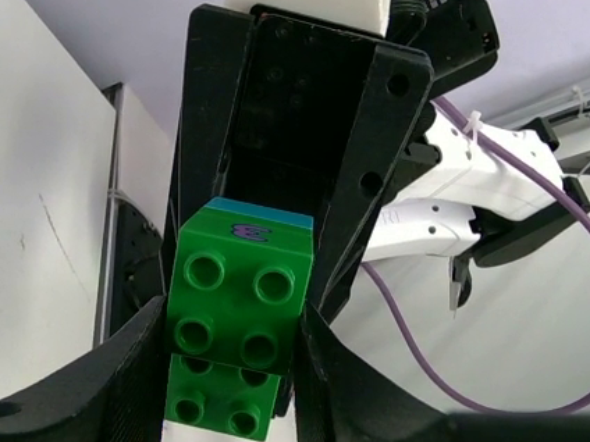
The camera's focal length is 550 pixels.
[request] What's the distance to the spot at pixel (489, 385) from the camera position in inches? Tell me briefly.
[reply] The spot at pixel (489, 385) sits 71.2 inches from the camera.
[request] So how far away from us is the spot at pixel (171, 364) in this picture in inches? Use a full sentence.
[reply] In this image, the depth of the spot at pixel (171, 364) is roughly 5.1 inches.
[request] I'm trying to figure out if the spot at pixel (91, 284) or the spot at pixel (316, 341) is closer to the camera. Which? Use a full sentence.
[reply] Comparing the spot at pixel (91, 284) and the spot at pixel (316, 341), the smaller distance from the camera belongs to the spot at pixel (316, 341).
